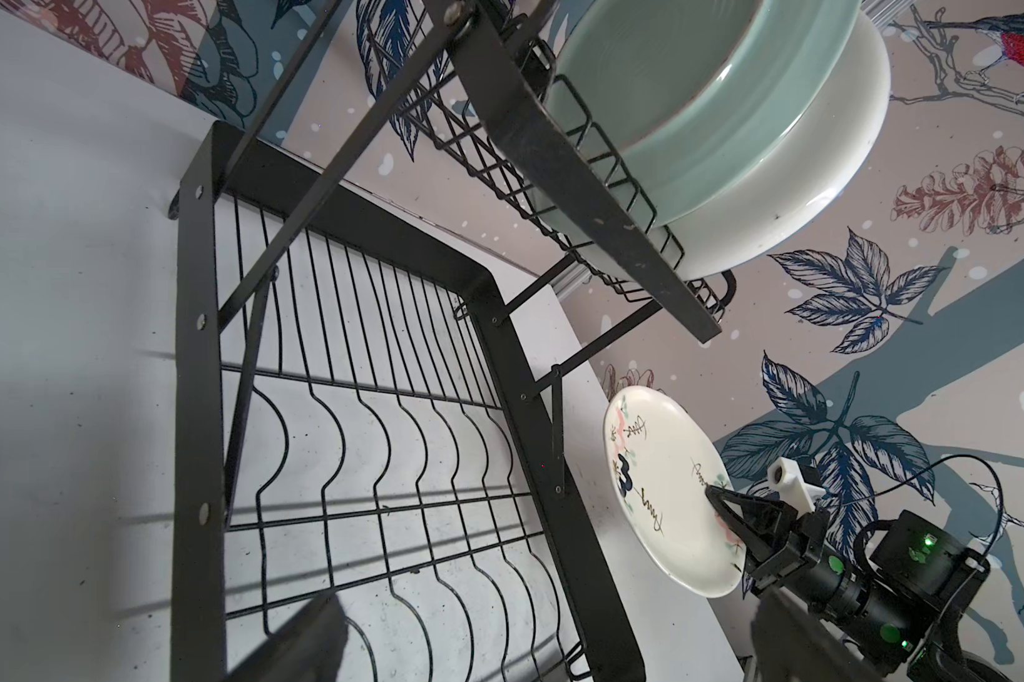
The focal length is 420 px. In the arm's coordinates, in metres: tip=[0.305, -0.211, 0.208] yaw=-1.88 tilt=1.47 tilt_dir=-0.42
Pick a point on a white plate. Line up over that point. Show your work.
White plate: pixel (664, 460)
Going straight down, the gripper lands: below the picture
Offset right in the picture ≈ 0.259 m
Offset up in the picture ≈ 0.263 m
Picture right, in the arm's axes = (cos(yaw), sin(yaw)) = (cos(-1.88), sin(-1.88)) = (-0.304, -0.953)
Picture up, in the arm's axes = (-sin(yaw), cos(yaw)) = (0.953, -0.304)
Move = offset right · picture right + offset up · picture up = 0.259 · (-0.304, -0.953) + 0.263 · (0.953, -0.304) = (0.172, -0.327) m
Target = tip + move = (0.305, -0.211) + (0.172, -0.327) = (0.477, -0.538) m
Distance to move = √(0.172² + (-0.327)²) = 0.369 m
Lined up already (within 0.02 m)? 0.369 ≥ 0.02, so no
